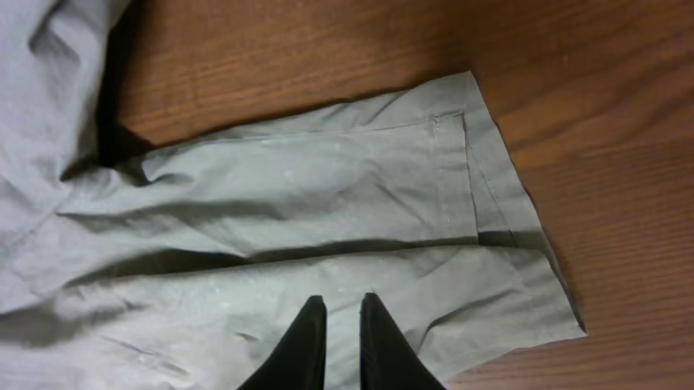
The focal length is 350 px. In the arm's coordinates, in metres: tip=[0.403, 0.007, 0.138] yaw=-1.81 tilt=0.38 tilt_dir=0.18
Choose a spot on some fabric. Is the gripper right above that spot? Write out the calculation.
Fabric: at (343, 200)
Where the gripper would land: (379, 227)
Offset right in the image ≈ -0.025 m
Offset up in the image ≈ 0.019 m
Image right, in the arm's axes = (cos(yaw), sin(yaw)) = (cos(-1.81), sin(-1.81)) = (-0.237, -0.972)
Image up, in the arm's axes = (-sin(yaw), cos(yaw)) = (0.972, -0.237)
Move = offset right * image right + offset up * image up = -0.025 * (-0.237, -0.972) + 0.019 * (0.972, -0.237) = (0.024, 0.020) m
Target = tip + move = (0.403, 0.007) + (0.024, 0.020) = (0.427, 0.027) m
Distance to move = sqrt(0.024^2 + 0.020^2) = 0.031 m
Lined up (within 0.02 m)? 0.031 >= 0.02, so no
